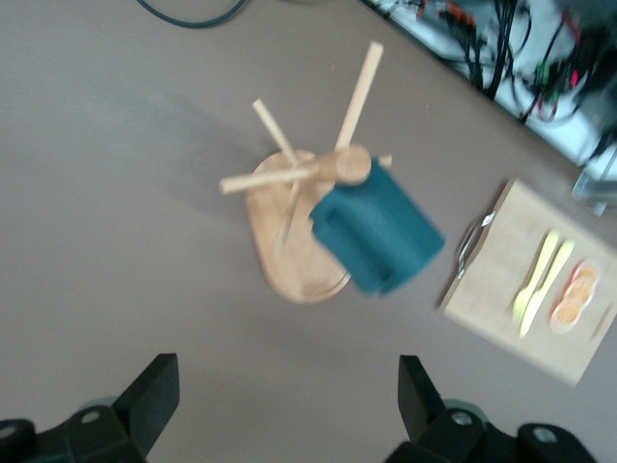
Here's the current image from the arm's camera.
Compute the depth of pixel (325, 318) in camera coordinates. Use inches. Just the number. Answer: 22.3
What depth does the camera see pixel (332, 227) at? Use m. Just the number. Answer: 0.299
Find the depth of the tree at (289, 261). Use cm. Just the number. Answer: 53.4
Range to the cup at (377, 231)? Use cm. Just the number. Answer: 29.7
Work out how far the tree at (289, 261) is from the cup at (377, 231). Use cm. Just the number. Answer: 25.4
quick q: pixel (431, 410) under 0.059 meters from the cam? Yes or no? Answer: no
